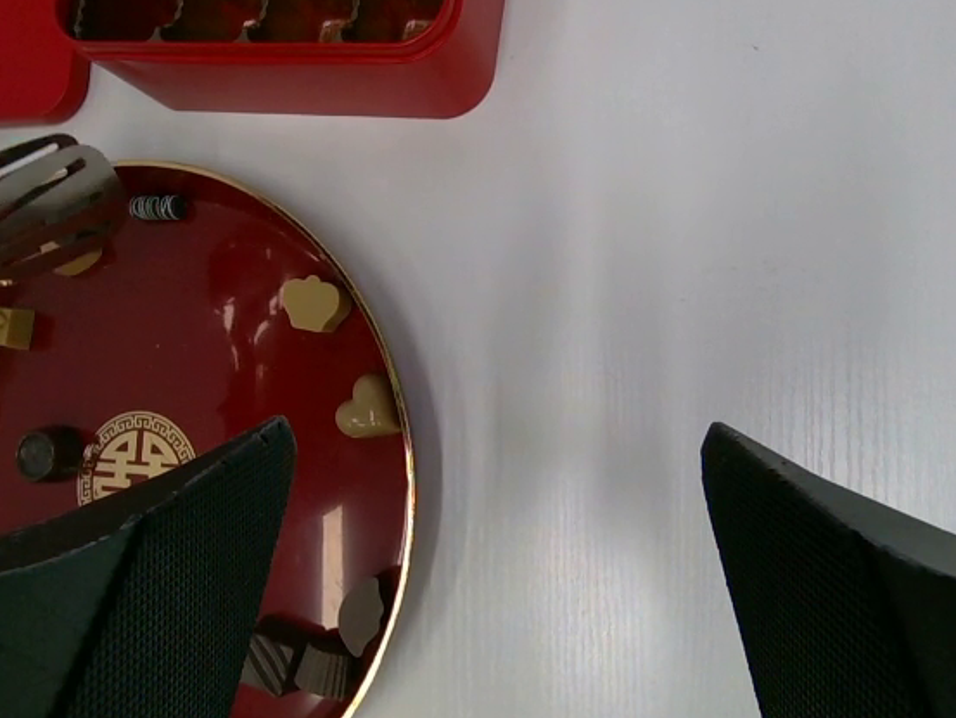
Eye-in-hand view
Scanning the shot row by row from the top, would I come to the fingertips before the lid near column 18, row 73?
No
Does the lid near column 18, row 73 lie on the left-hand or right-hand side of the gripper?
Left
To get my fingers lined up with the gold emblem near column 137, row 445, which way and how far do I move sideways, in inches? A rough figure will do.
Left by 7 inches
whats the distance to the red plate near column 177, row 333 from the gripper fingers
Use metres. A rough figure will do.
~0.24 metres
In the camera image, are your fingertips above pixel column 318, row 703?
Yes
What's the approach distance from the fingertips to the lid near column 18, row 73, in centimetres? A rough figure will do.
~26 centimetres
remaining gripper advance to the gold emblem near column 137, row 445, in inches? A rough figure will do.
~4 inches
